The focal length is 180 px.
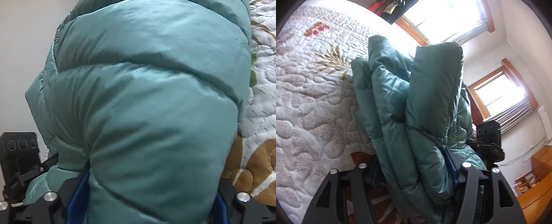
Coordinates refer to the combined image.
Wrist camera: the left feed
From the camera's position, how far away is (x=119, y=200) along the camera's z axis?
75 millimetres

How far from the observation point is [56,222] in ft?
0.205

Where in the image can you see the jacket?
[153, 90]

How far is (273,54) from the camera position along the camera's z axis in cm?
10.5

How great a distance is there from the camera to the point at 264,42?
4.49 inches

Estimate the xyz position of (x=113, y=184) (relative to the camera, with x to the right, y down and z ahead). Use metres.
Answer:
(-0.012, 0.034, 0.078)

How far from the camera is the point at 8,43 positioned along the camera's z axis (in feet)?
3.217

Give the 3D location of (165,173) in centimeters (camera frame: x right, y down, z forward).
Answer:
(1.1, 2.5, 6.9)

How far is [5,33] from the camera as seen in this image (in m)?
0.960

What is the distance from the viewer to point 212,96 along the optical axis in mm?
76

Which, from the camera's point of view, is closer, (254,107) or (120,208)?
(120,208)

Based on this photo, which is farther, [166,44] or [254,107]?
[254,107]

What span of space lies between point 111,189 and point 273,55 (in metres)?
0.147

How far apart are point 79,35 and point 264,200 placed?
0.510ft

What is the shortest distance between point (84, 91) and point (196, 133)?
57 millimetres

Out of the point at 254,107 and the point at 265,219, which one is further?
the point at 254,107

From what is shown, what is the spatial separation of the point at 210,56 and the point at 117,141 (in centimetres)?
5.9

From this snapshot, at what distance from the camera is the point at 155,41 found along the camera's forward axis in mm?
78
